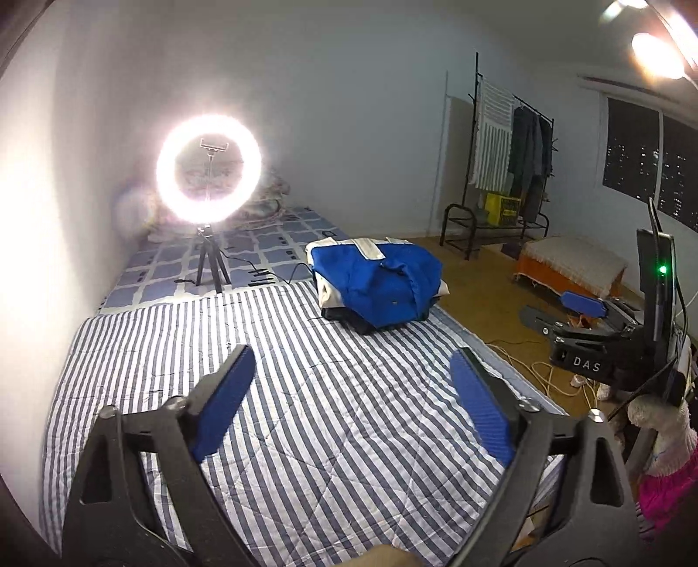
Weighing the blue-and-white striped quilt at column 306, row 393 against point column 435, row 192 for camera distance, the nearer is the blue-and-white striped quilt at column 306, row 393.
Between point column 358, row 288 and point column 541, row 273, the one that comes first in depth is point column 358, row 288.
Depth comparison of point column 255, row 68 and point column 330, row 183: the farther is point column 330, row 183.
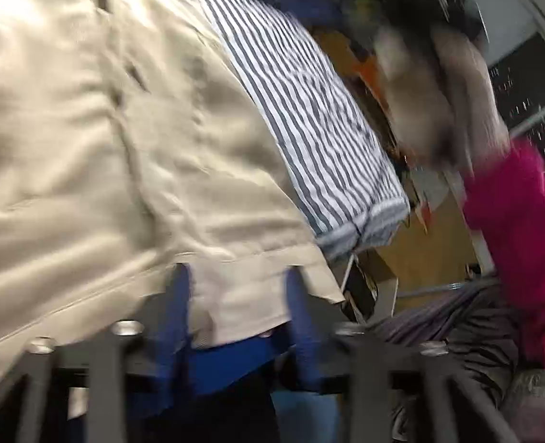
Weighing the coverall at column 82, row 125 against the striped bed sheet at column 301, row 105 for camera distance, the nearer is the coverall.
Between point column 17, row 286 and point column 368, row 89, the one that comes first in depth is point column 17, row 286.
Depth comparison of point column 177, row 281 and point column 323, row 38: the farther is point column 323, row 38.
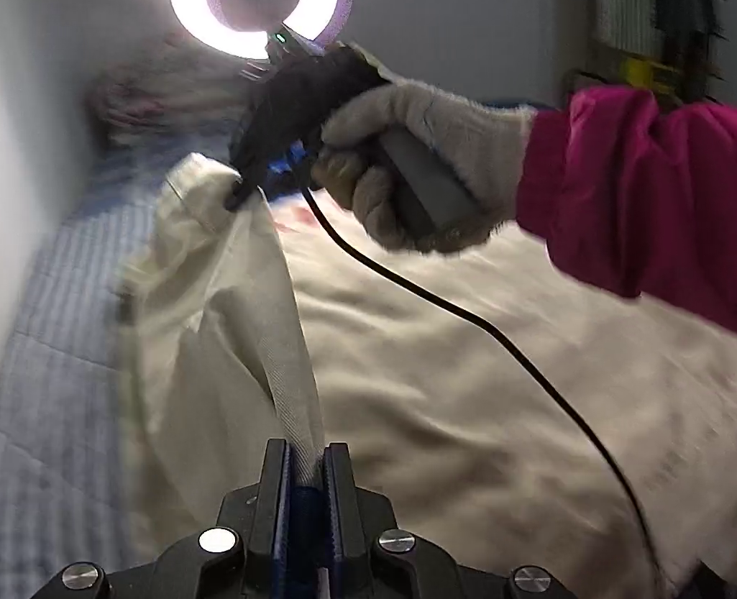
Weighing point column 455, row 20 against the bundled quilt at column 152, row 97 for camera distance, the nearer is the bundled quilt at column 152, row 97.
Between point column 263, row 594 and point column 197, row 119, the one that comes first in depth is point column 263, row 594.
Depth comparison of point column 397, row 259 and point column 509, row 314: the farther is point column 397, row 259.
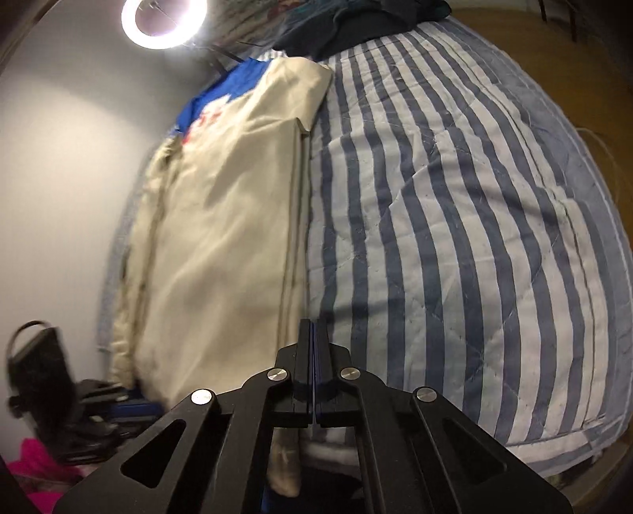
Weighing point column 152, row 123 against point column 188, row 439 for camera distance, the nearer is point column 188, row 439.
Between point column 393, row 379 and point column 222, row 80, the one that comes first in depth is point column 393, row 379.
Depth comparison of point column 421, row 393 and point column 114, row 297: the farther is point column 114, row 297.
